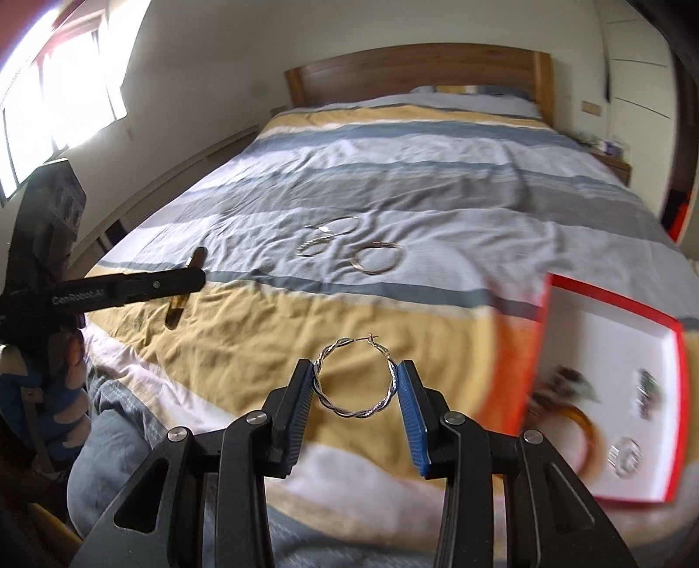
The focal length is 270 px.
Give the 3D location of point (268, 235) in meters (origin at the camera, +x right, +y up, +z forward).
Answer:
(-0.155, 0.111, 0.457)

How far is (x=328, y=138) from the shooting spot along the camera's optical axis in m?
1.033

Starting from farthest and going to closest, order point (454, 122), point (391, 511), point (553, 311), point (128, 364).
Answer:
point (454, 122) → point (128, 364) → point (553, 311) → point (391, 511)

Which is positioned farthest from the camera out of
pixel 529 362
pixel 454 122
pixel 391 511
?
pixel 454 122

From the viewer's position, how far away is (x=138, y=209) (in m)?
1.165

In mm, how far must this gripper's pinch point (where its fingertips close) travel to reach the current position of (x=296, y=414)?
51

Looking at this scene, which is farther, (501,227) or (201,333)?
(501,227)

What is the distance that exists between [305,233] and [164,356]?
11.63 inches

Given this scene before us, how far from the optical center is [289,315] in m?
0.317

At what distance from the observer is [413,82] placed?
1.294 m

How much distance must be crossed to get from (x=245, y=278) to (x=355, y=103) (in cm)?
148.0

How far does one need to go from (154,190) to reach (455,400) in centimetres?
185.7

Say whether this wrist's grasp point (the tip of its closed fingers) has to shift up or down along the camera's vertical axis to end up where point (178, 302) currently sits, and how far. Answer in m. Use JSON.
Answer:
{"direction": "up", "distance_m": 0.033}

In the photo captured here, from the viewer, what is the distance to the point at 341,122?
4.027 feet

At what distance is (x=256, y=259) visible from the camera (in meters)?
0.410

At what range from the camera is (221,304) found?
34.9 centimetres

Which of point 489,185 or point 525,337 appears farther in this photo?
point 489,185

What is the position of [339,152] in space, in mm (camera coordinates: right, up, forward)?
(-51, 471, 785)

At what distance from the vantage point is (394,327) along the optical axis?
0.274 metres

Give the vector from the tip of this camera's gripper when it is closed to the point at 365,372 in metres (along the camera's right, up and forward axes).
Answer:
(0.008, -0.031, 0.109)

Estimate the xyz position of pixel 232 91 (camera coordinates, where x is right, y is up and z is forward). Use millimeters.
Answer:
(-994, 1668, 1525)

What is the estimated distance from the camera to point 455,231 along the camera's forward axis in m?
0.358

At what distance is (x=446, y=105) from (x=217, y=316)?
1.504 m

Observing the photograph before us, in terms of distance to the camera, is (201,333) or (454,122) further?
(454,122)

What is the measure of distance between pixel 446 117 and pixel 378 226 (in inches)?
41.30

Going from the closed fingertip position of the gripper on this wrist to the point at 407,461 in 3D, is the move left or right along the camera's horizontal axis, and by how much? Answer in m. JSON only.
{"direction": "right", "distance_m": 0.040}

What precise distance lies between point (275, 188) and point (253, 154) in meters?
0.737
